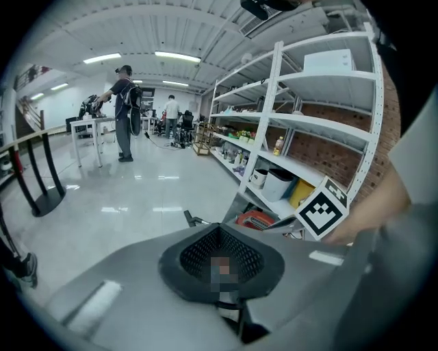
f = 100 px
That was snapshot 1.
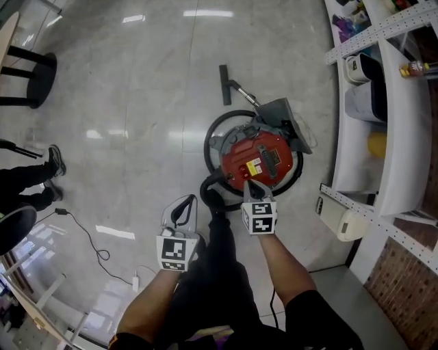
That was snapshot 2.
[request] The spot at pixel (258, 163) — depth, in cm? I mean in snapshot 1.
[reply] about 171.2 cm
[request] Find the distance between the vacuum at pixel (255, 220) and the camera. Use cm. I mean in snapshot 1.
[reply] about 36.9 cm
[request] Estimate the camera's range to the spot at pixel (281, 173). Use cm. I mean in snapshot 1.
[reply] about 97.0 cm
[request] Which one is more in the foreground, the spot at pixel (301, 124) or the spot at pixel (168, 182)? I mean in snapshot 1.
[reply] the spot at pixel (301, 124)
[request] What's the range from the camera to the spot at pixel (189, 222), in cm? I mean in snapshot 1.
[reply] about 76.1 cm
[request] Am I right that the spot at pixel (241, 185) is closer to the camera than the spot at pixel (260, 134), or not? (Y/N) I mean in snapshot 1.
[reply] N
